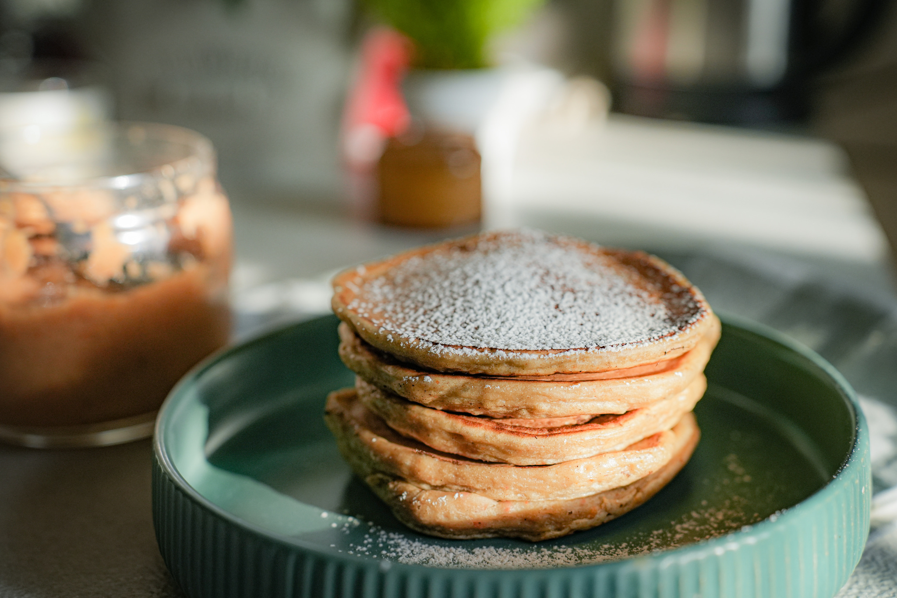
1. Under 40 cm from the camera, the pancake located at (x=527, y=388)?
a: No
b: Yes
b
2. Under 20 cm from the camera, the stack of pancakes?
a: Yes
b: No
b
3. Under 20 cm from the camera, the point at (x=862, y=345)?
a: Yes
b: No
b
